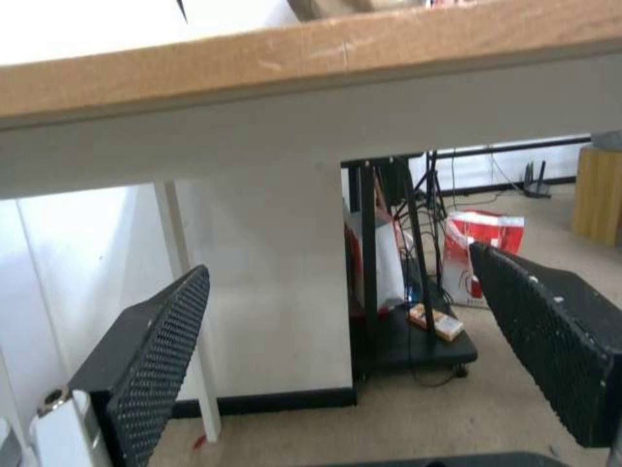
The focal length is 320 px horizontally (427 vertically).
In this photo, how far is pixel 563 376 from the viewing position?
75 mm

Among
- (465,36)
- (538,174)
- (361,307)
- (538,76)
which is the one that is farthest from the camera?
(538,174)

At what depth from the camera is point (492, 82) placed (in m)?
0.19

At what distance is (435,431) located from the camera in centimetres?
88.1

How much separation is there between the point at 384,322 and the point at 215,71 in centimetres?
111.8

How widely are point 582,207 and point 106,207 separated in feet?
7.82

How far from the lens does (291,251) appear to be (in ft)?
2.90

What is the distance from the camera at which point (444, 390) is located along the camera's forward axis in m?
1.00

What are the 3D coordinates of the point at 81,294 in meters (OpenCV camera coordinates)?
(-0.688, 0.126, 0.929)

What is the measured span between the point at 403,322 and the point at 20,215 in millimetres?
1206

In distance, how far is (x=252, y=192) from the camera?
2.776 ft

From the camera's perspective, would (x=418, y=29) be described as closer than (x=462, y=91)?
Yes

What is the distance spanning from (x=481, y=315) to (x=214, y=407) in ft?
3.53

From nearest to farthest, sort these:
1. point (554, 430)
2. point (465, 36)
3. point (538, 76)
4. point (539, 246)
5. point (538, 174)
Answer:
point (465, 36) → point (538, 76) → point (554, 430) → point (539, 246) → point (538, 174)

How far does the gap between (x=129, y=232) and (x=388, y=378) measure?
87.2 cm

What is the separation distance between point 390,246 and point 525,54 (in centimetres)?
99.0

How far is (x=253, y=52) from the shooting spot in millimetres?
166

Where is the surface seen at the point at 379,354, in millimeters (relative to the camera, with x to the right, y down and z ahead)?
(220, 291, 1056)

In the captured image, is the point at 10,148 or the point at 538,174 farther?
the point at 538,174

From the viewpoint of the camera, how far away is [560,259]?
1.66 m

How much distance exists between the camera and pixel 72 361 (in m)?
0.98

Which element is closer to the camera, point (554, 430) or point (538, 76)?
point (538, 76)

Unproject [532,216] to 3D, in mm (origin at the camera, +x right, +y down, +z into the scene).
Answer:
(1572, -116, 2258)
